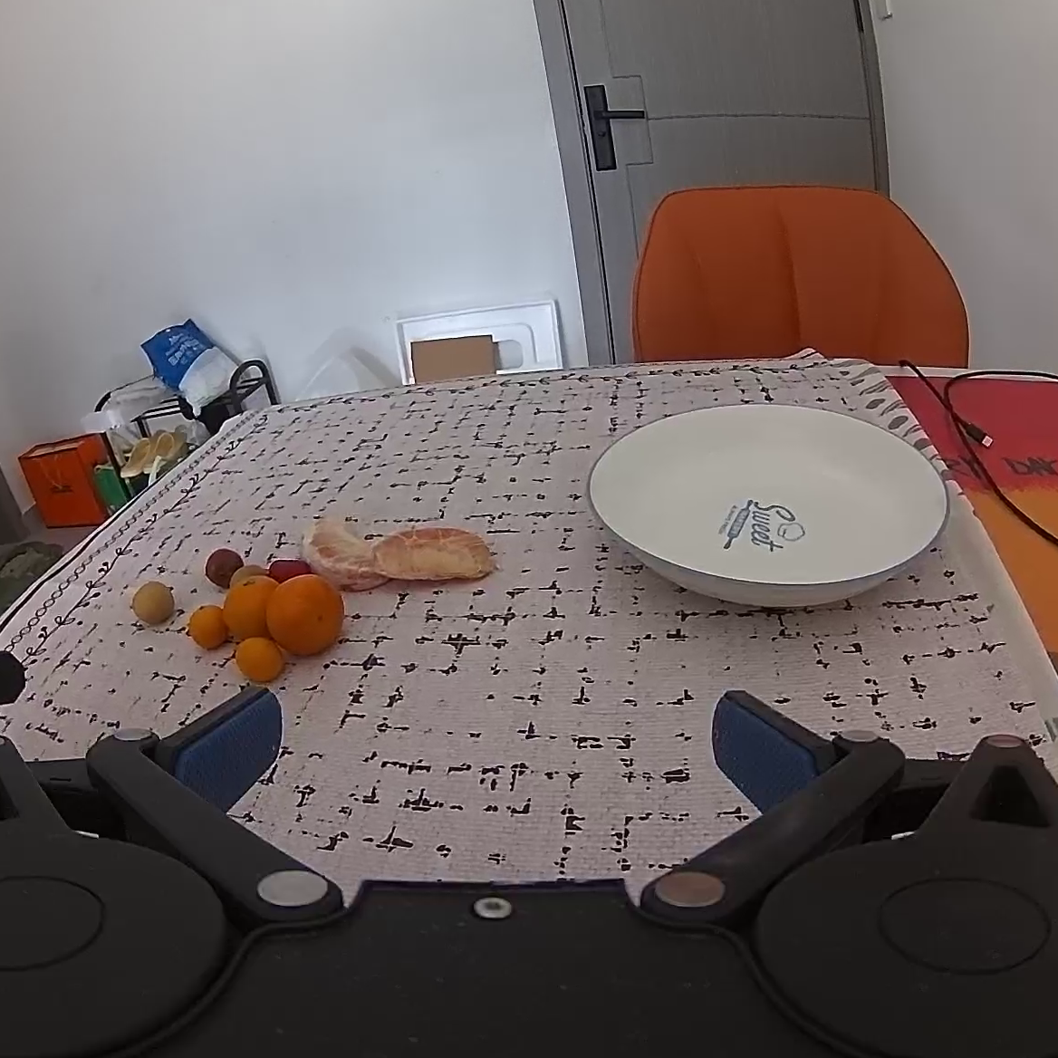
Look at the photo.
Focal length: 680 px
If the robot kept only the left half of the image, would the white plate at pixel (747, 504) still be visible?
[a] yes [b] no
[b] no
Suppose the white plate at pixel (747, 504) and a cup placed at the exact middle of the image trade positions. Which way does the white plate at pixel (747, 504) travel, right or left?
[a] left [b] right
[a] left
